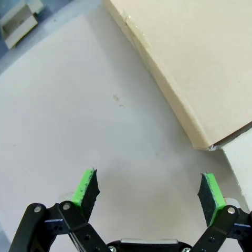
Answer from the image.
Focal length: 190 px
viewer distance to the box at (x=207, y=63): 16.8cm
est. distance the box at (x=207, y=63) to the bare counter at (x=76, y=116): 18.0cm
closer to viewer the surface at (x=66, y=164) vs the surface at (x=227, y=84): the surface at (x=227, y=84)
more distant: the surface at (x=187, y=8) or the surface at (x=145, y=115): the surface at (x=145, y=115)
